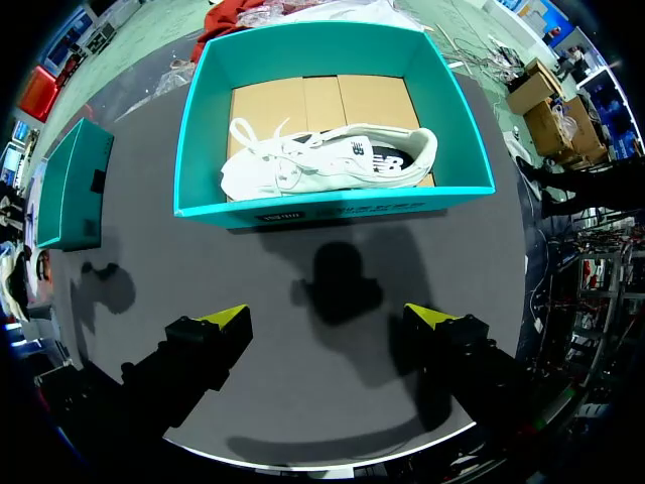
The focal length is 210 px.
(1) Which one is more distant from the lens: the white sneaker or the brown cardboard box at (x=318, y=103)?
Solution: brown cardboard box
